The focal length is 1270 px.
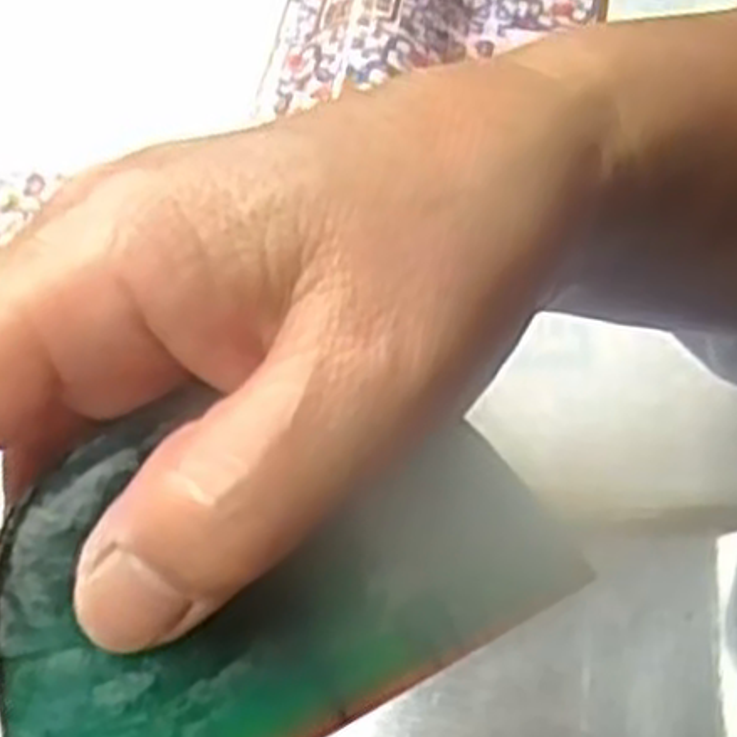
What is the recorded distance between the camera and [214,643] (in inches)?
7.59

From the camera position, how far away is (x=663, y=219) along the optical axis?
0.772ft

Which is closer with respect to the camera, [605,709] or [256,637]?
[256,637]

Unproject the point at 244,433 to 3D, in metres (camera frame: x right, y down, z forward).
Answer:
(-0.017, 0.009, 0.174)

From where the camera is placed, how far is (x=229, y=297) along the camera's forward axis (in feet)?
0.59

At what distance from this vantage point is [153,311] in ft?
0.59

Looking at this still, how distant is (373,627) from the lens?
20.2 centimetres

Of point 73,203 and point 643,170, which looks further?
point 643,170

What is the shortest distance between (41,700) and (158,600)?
2.4cm

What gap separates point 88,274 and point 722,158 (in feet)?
0.40

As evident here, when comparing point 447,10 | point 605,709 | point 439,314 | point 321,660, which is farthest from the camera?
point 447,10

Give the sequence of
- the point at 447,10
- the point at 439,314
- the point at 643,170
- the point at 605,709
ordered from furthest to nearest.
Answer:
the point at 447,10 → the point at 605,709 → the point at 643,170 → the point at 439,314

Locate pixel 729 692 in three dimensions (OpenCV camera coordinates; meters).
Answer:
(0.141, 0.126, 0.487)

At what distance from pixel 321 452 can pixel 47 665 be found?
0.05 meters

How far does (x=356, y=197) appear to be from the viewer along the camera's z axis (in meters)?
0.18

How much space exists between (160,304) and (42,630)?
0.05 meters

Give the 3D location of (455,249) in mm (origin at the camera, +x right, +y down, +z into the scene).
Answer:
(13, -17, 183)

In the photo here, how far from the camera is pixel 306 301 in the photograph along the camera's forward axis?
0.18 meters

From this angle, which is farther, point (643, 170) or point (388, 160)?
point (643, 170)

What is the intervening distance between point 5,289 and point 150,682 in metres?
0.06

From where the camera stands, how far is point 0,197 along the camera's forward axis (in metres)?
0.48

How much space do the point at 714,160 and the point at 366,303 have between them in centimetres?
9.0

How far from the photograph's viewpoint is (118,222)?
0.585ft
